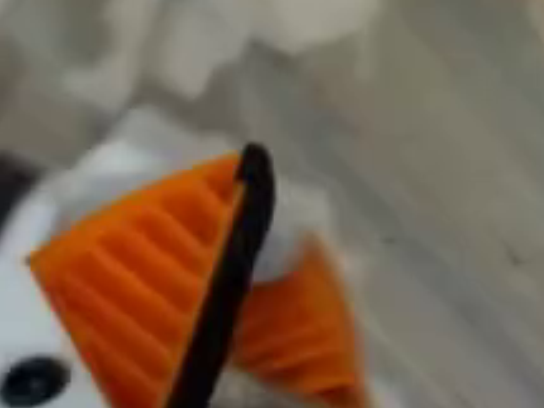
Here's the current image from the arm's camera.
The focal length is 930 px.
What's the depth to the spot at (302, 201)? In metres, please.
Around 0.411 metres
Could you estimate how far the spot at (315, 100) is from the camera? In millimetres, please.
Around 395 millimetres
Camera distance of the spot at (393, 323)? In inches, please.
Around 16.7 inches
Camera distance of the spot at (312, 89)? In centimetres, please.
Around 39.4 centimetres
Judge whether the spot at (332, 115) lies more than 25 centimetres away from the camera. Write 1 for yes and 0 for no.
1
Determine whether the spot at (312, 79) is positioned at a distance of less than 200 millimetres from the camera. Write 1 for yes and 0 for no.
0
